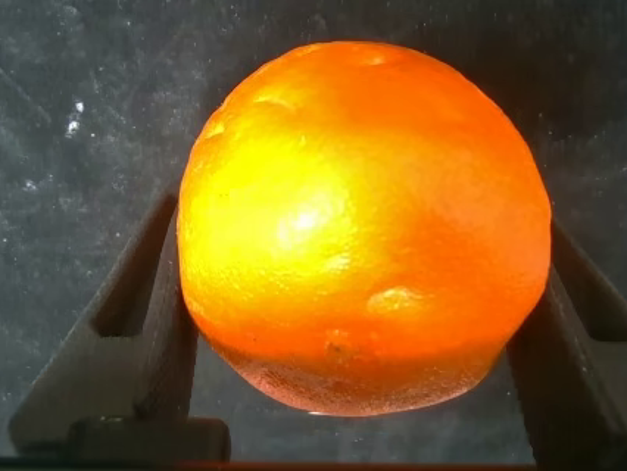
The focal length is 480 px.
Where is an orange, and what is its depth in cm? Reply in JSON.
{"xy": [365, 206], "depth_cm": 6.6}
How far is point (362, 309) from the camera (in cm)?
6.8
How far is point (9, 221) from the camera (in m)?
0.135
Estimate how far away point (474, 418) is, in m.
0.199
